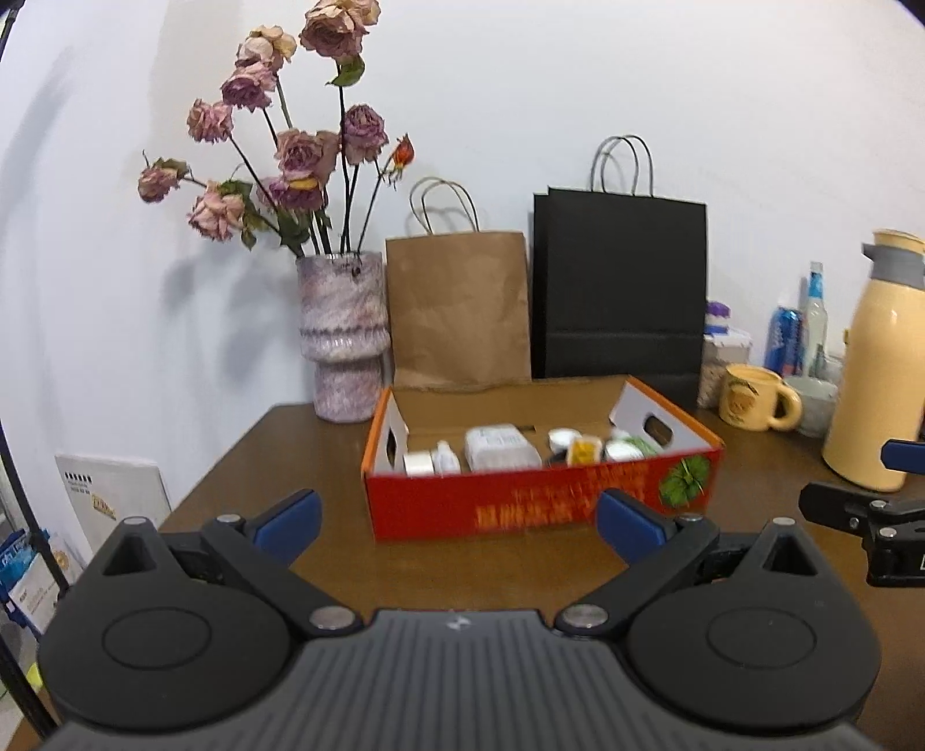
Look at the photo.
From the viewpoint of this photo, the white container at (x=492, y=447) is 43 cm away.
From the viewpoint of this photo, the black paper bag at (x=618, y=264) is 56 cm away.
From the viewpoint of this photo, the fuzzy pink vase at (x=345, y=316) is 56 cm away.
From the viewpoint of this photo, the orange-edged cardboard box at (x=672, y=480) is 35 cm away.
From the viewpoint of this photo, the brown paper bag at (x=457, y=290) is 61 cm away.
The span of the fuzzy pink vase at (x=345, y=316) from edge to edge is 12 cm.
